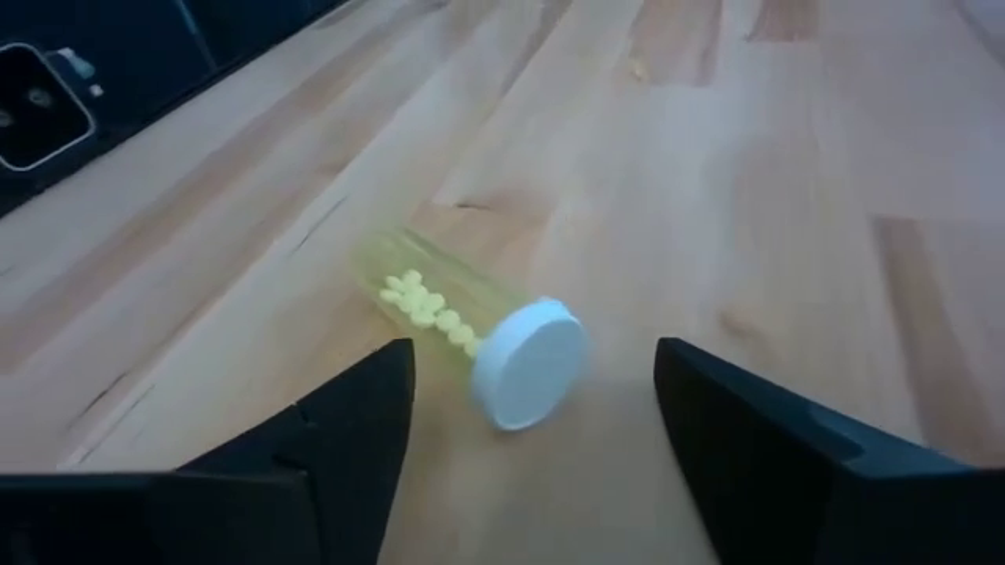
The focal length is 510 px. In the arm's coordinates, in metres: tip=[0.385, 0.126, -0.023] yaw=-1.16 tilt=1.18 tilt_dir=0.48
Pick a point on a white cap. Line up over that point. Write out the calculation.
White cap: pixel (531, 353)
Where the gripper would land: (548, 363)
Offset right in the picture: about -0.002 m
Offset up in the picture: about -0.006 m
Picture right, in the arm's axes = (cos(yaw), sin(yaw)) = (cos(-1.16), sin(-1.16)) = (0.399, -0.917)
Picture up, in the arm's axes = (-sin(yaw), cos(yaw)) = (0.917, 0.399)
Move = offset right * picture right + offset up * picture up = -0.002 * (0.399, -0.917) + (-0.006) * (0.917, 0.399) = (-0.006, -0.001) m
Goal = tip + move = (0.385, 0.126) + (-0.006, -0.001) = (0.379, 0.125) m
Length of the move = sqrt((-0.006)^2 + (-0.001)^2) = 0.006 m
Lined up before moving (within 0.02 m)? 0.006 < 0.02, so yes
